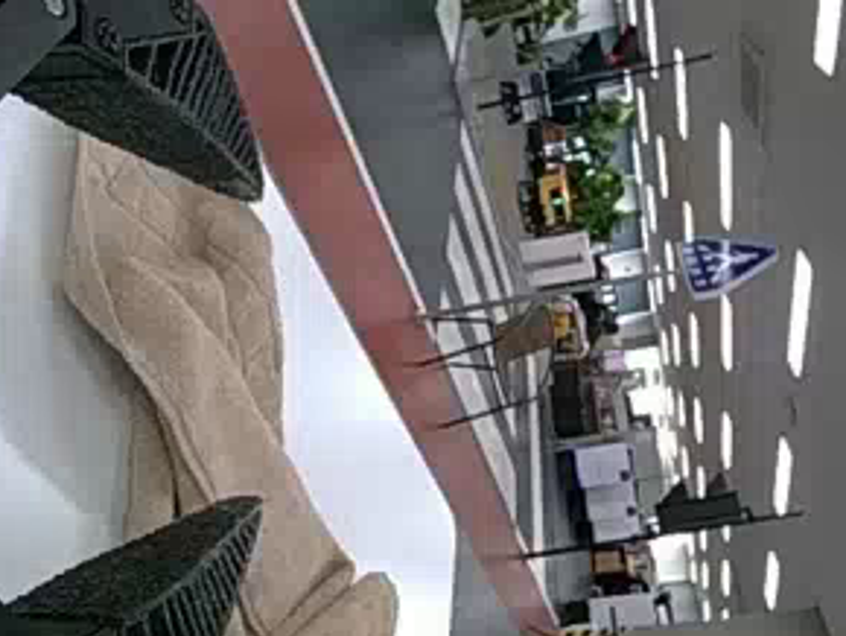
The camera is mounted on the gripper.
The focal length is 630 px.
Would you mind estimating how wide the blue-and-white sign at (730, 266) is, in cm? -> 40.0 centimetres
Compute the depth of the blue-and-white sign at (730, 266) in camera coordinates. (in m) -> 3.303 metres
